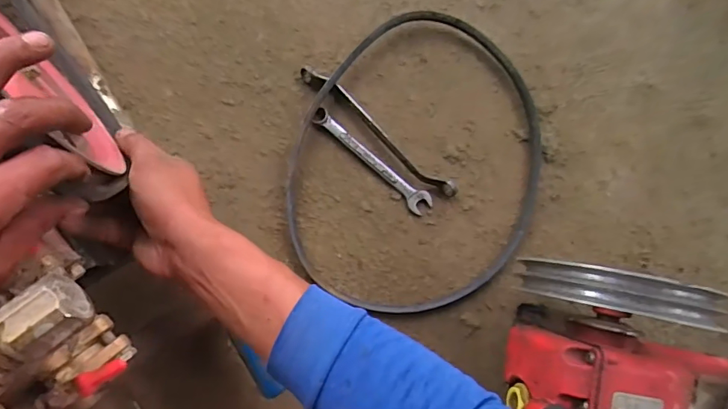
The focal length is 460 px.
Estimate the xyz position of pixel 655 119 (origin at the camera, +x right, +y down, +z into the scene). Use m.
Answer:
(0.396, -0.115, 0.618)

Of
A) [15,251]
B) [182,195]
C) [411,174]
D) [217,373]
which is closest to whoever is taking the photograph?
[15,251]

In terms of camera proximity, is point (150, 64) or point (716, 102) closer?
point (150, 64)

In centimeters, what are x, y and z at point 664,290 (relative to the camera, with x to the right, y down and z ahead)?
(24.7, 7.1, 37.5)

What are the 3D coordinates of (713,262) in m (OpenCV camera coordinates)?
(0.482, 0.080, 0.627)

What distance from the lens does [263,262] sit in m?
0.342

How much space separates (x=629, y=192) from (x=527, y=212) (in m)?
0.148

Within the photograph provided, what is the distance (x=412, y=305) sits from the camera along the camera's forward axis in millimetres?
547

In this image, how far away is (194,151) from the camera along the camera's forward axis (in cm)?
53.2

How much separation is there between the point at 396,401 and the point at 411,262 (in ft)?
0.844

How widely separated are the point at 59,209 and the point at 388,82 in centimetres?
38.6

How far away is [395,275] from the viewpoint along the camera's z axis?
0.556 metres

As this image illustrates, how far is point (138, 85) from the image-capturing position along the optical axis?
53.7cm

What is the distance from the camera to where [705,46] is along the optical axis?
2.091 ft

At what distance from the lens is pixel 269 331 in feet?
1.089

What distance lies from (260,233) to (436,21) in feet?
1.094

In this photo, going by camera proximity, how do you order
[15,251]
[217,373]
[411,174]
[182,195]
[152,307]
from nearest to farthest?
[15,251] → [182,195] → [152,307] → [217,373] → [411,174]

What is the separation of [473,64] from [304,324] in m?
0.414

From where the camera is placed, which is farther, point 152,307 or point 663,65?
point 663,65

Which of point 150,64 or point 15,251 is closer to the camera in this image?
point 15,251

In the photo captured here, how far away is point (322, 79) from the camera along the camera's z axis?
0.544m

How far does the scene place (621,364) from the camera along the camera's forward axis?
15.48 inches

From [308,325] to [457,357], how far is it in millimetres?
285
